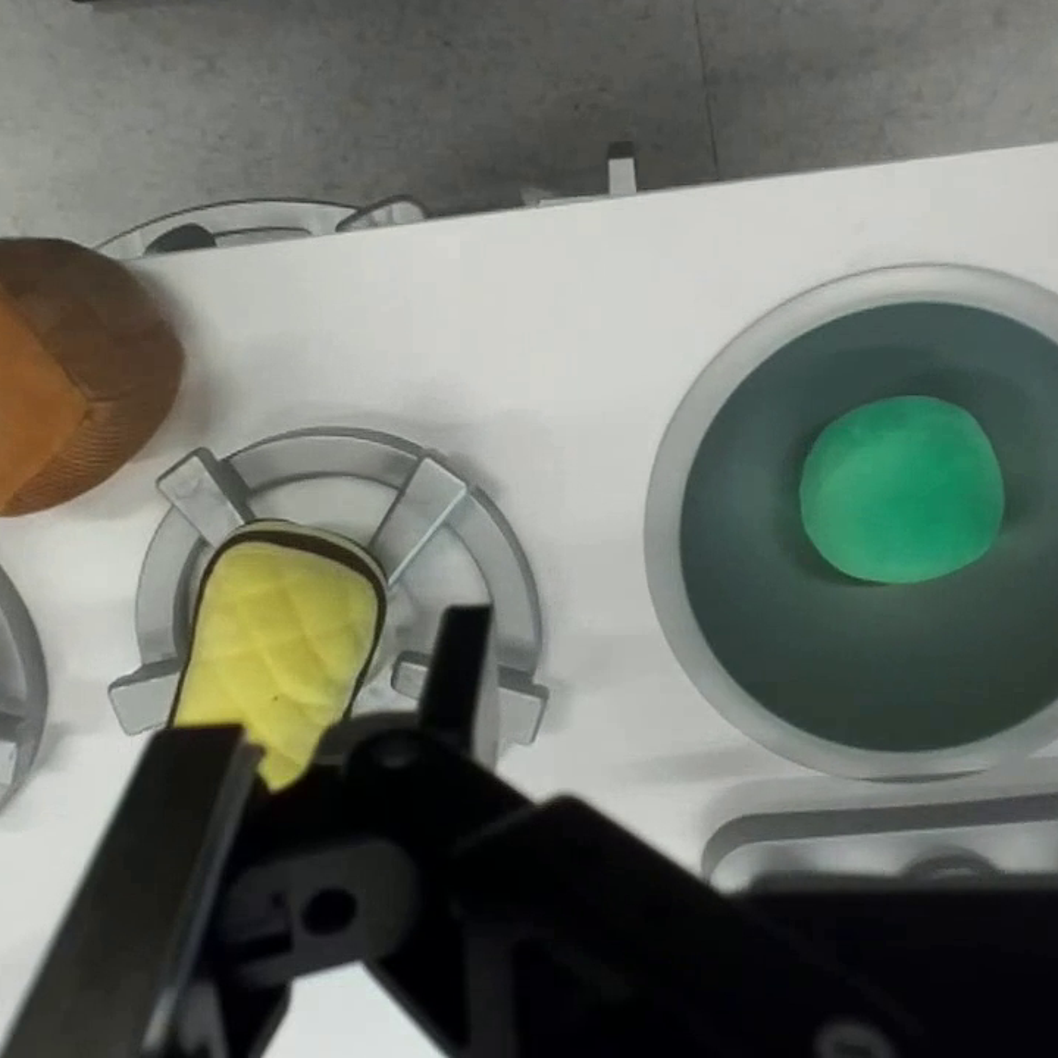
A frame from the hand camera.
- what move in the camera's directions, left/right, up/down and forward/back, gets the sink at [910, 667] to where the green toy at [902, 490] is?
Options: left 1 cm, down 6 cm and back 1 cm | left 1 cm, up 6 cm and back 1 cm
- left 1 cm, up 6 cm and back 1 cm
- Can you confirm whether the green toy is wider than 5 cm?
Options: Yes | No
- Yes
